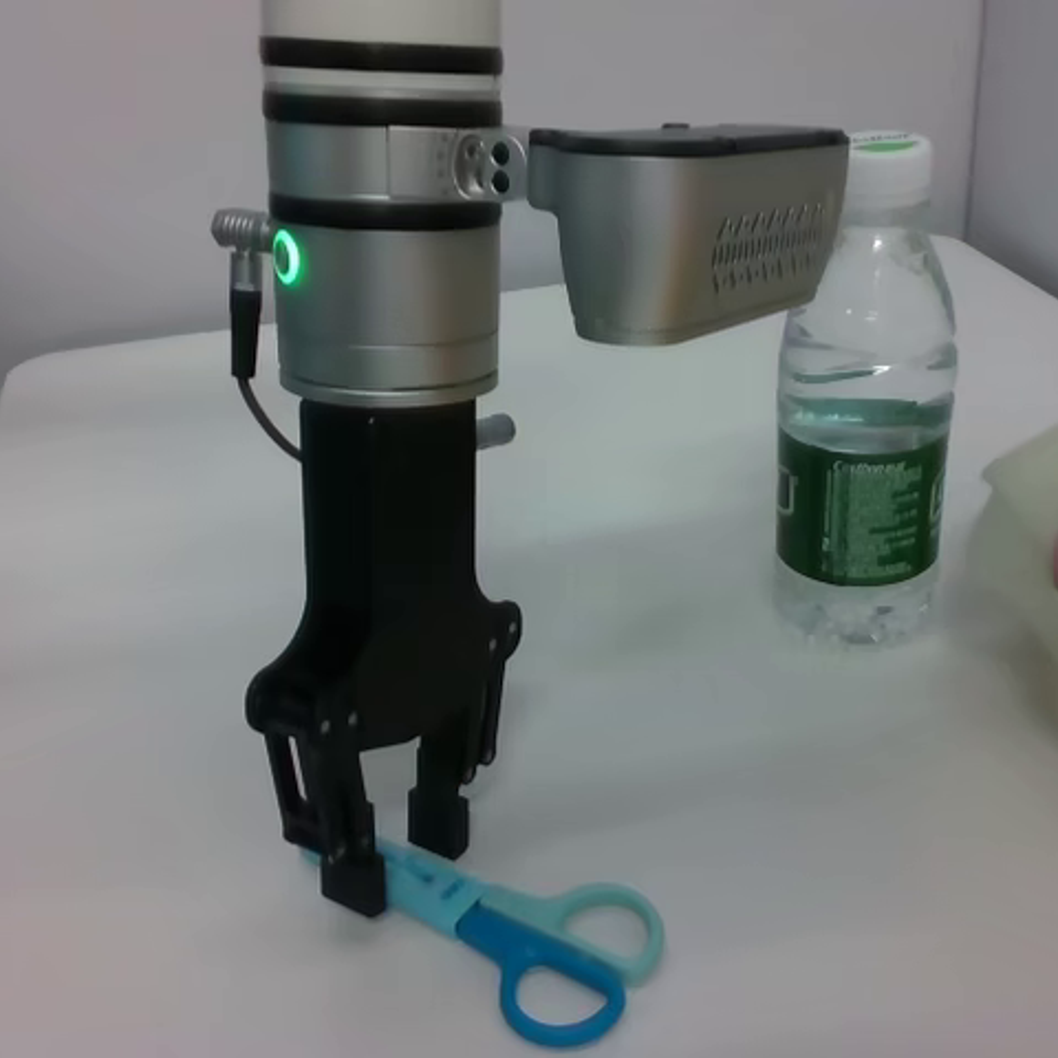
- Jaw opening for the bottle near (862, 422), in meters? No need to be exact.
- about 0.06 m
